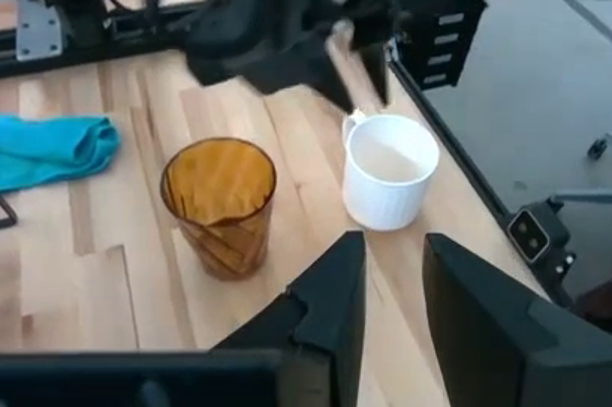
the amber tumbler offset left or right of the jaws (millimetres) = left by 135
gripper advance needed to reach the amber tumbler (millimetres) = 324
